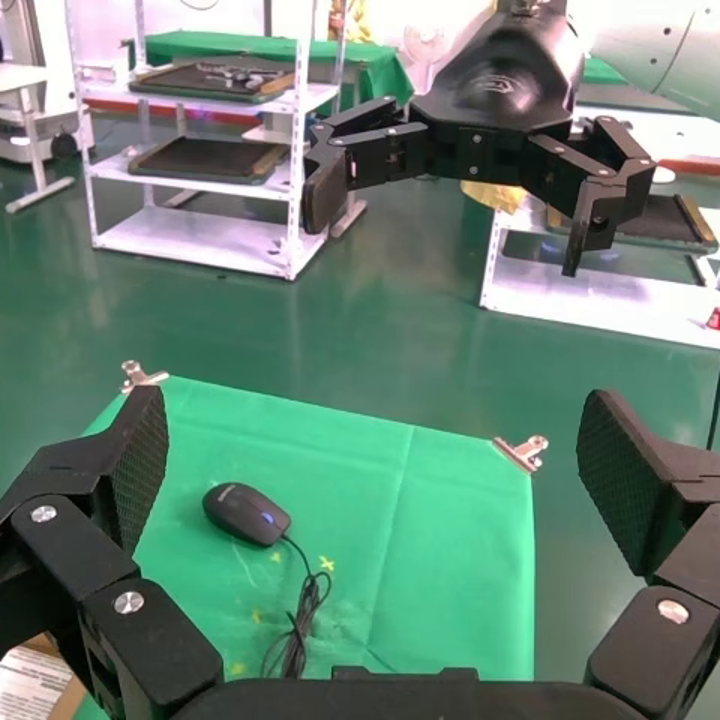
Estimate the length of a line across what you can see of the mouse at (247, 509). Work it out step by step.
Physical span ≈ 5.5 cm
Opposite edges: (231, 534), (259, 493)
Span in the image = √((259 − 231)² + (534 − 493)²) = 50 px
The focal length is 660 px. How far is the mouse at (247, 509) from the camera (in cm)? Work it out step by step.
Distance from the camera = focal length × physical span / span in the image = 660 × 5.5 / 50 = 72.6 cm
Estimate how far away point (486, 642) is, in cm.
65.0
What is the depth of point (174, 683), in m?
0.074
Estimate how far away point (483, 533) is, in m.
0.773
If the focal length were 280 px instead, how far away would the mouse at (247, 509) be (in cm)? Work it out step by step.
Distance from the camera = focal length × physical span / span in the image = 280 × 5.5 / 50 = 30.8 cm
